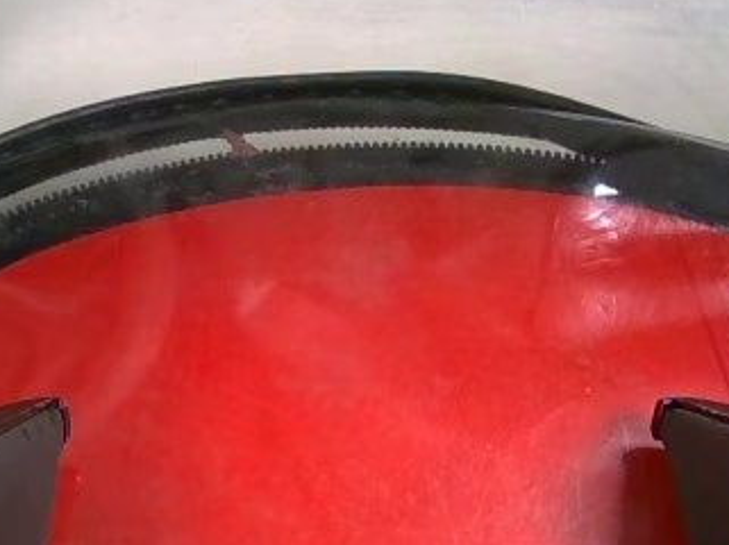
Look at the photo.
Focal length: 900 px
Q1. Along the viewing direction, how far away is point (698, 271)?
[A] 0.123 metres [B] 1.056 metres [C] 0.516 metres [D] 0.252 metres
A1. [A] 0.123 metres

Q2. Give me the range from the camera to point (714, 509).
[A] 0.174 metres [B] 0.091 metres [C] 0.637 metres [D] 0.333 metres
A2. [B] 0.091 metres

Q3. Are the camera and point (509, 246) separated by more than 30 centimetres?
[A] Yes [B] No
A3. [B] No

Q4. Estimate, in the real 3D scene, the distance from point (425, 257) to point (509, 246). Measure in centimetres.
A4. 1.2 centimetres.

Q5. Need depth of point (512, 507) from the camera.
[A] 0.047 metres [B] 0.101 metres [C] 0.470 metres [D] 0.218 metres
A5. [B] 0.101 metres

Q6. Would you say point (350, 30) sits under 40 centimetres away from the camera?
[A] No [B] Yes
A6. [B] Yes

